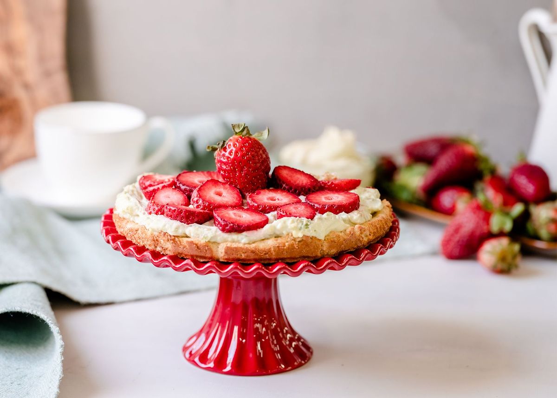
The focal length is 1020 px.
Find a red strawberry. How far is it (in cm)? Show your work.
Position in the image: (243, 159)
Opposite edges: (233, 124), (252, 192)
Span in pixels = √((252 - 233)² + (192 - 124)²) = 71 px
True span ≈ 4.4 cm
Depth = focal length · true span / span in pixels = 1020 · 4.4 / 71 = 63.2 cm
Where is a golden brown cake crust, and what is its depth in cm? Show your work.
Position in the image: (262, 247)
Opposite edges: (121, 233), (386, 231)
Span in pixels = √((386 - 121)² + (233 - 231)²) = 265 px
True span ≈ 15.7 cm
Depth = focal length · true span / span in pixels = 1020 · 15.7 / 265 = 60.4 cm
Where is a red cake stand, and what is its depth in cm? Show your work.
Position in the image: (248, 307)
Opposite edges: (107, 242), (384, 253)
Span in pixels = √((384 - 107)² + (253 - 242)²) = 277 px
True span ≈ 18.0 cm
Depth = focal length · true span / span in pixels = 1020 · 18.0 / 277 = 66.3 cm
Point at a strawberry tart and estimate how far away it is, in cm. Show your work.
Position in the image: (251, 211)
Opposite edges: (115, 206), (391, 213)
Span in pixels = √((391 - 115)² + (213 - 206)²) = 276 px
True span ≈ 16.8 cm
Depth = focal length · true span / span in pixels = 1020 · 16.8 / 276 = 62.1 cm
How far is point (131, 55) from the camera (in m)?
1.05
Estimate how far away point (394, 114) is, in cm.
112.5
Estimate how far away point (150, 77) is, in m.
1.07
